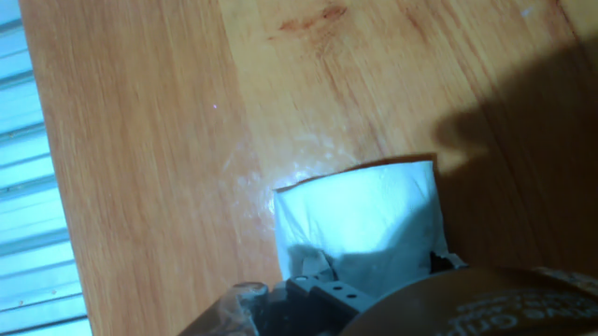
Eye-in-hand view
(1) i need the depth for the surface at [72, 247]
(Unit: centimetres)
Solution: Approx. 34.1 centimetres.
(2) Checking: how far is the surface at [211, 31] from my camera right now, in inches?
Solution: Approx. 12.9 inches.
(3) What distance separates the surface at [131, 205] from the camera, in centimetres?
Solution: Approx. 33.4 centimetres.
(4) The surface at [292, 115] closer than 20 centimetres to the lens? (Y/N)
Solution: N.
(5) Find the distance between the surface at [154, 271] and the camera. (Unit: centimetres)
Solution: Approx. 33.1 centimetres.
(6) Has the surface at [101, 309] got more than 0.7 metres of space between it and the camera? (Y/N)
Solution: N.
